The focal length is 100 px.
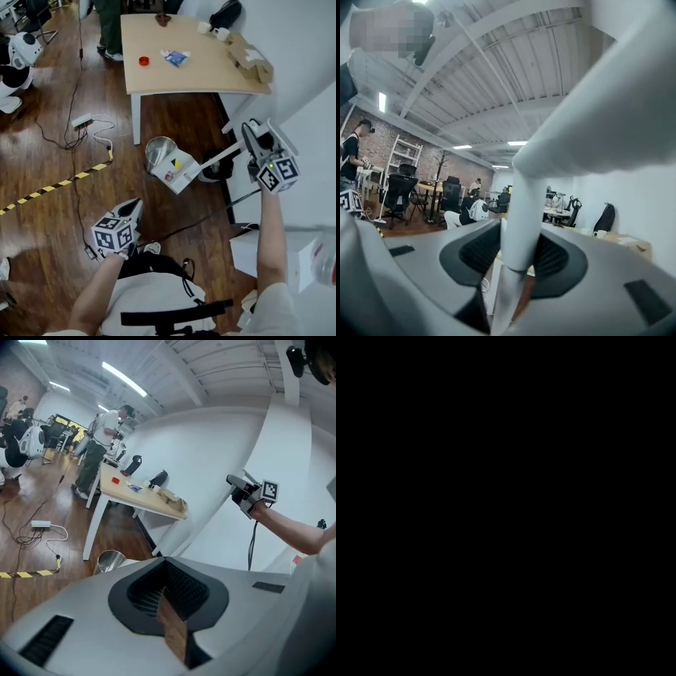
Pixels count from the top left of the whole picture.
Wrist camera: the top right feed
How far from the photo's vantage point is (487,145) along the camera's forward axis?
4687 millimetres

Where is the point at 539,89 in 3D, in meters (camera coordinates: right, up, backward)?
(0.597, 1.541, -1.659)

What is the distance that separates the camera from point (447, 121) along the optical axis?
3354 mm

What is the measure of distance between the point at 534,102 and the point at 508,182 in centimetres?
382.8

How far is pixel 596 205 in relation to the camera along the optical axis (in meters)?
1.34

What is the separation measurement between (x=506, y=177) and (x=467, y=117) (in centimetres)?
325.1

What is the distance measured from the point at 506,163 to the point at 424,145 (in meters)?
3.96

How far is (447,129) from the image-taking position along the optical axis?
11.174 ft

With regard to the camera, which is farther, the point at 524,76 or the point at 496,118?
the point at 496,118

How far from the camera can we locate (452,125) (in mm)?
3233

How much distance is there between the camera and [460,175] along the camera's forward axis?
5.34 meters

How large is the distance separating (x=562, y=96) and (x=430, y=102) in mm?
3517

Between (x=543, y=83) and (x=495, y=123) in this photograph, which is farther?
(x=495, y=123)

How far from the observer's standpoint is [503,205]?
2957 millimetres

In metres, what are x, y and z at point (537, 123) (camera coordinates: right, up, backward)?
(0.829, 1.270, -2.718)

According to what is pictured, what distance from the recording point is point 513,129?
130.58 inches

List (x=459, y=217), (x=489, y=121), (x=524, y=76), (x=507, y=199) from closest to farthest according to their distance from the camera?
1. (x=524, y=76)
2. (x=459, y=217)
3. (x=489, y=121)
4. (x=507, y=199)

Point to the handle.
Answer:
(523, 212)
